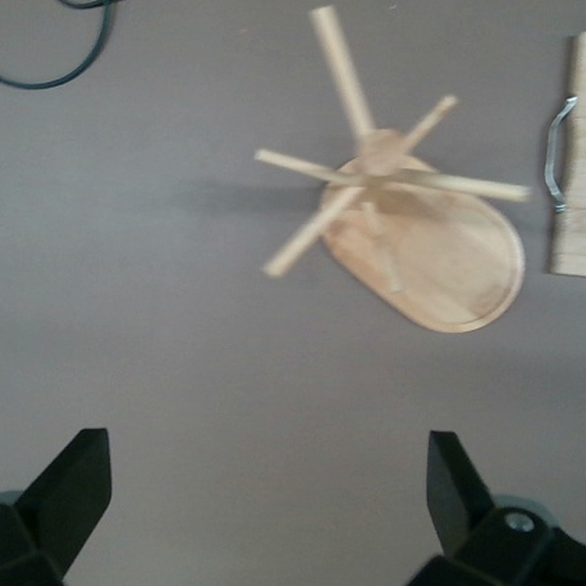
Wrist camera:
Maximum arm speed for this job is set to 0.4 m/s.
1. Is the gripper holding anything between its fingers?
No, there is nothing between the gripper's fingers.
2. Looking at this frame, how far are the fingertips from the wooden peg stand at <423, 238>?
41.0 centimeters
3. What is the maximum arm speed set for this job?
0.4 m/s
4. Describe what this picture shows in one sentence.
A wooden stand with several pegs sticking out and an oval wooden base is on a plain grey surface, with two dark gripper fingers at the bottom of the view and parts of a cable and a wooden item with a metal handle at the edges.
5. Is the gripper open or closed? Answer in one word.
Open
